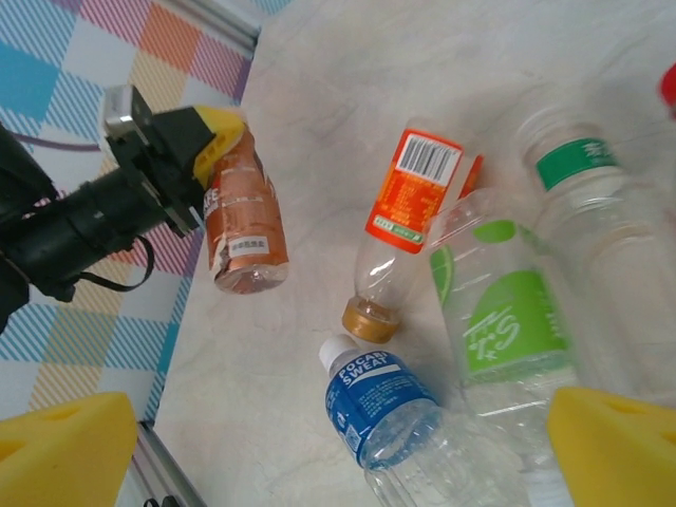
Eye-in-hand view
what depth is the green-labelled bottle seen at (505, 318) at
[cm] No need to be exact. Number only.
20
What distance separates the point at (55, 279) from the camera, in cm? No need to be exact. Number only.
31
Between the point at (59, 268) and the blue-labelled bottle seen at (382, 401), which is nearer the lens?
blue-labelled bottle seen at (382, 401)
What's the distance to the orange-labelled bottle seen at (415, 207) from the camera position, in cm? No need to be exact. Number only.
27
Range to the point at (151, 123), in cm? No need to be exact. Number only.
31
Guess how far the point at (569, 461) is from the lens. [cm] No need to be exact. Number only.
9
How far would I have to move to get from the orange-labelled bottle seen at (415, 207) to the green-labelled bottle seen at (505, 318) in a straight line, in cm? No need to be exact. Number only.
10
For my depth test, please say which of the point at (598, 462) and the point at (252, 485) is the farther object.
point at (252, 485)
